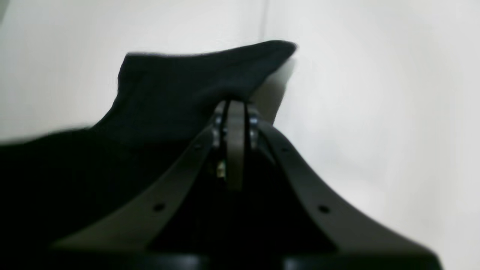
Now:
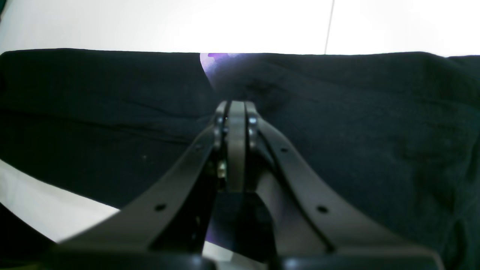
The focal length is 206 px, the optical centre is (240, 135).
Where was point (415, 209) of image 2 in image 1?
out of view
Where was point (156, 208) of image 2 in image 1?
on the gripper
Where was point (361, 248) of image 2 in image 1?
on the gripper
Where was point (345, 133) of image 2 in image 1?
out of view
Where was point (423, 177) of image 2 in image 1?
out of view
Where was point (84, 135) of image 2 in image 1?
out of view
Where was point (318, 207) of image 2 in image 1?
on the gripper
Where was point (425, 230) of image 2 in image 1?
out of view
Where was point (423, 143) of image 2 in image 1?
out of view
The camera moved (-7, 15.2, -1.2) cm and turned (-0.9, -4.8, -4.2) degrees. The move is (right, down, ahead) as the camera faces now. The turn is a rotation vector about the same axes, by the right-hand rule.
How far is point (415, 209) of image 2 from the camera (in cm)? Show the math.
Same point in image 1: out of view, so can't triangulate
Depth ≈ 14.9 cm
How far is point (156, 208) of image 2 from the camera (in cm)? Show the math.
Same point in image 1: it moves with the camera, so can't triangulate
Depth ≈ 5.8 cm
